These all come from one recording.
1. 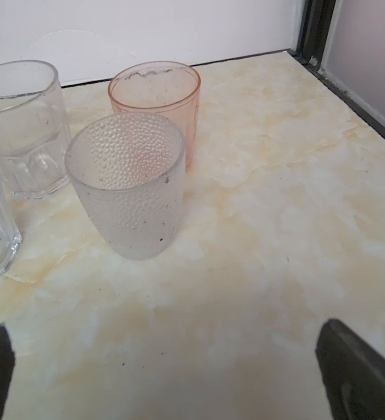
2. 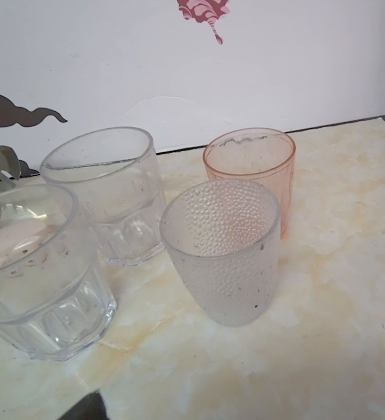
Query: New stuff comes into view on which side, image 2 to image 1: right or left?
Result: right
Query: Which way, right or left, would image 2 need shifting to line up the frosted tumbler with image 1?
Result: left
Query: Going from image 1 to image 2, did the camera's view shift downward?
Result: no
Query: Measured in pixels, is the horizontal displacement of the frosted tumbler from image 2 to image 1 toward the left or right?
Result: left
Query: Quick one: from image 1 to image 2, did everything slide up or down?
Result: down
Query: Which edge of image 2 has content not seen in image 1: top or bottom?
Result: top
